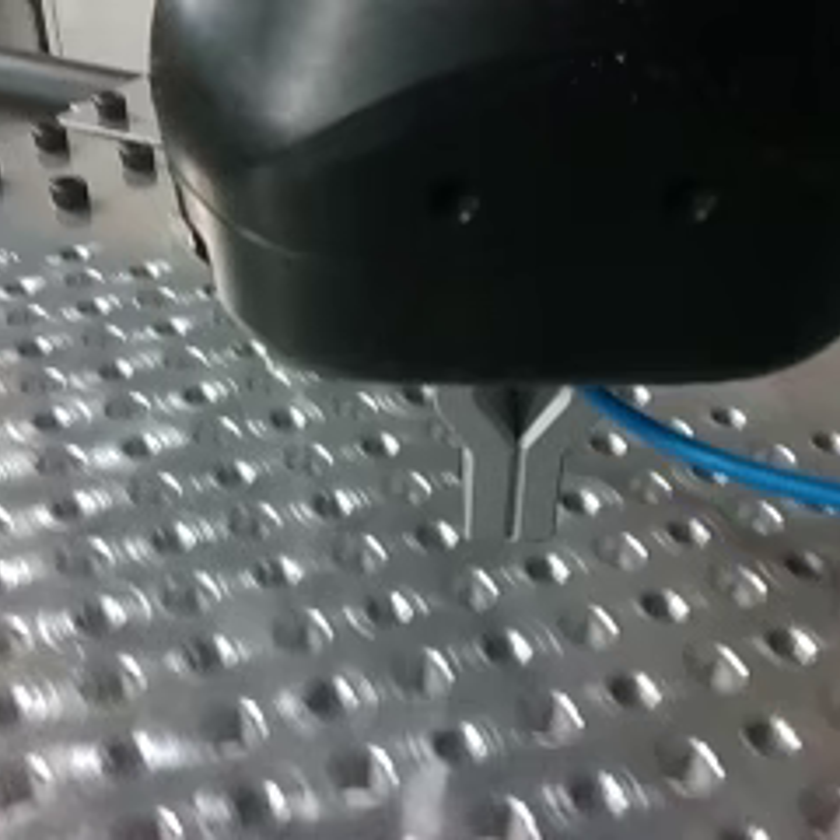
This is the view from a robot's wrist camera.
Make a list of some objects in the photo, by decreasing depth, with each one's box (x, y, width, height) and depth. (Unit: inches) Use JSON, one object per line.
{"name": "black bolt", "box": [91, 91, 39, 31], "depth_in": 13.2}
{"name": "black bolt", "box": [32, 122, 38, 32], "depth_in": 12.3}
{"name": "black bolt", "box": [119, 140, 39, 35], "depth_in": 12.0}
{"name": "black bolt", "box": [49, 175, 42, 39], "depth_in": 11.0}

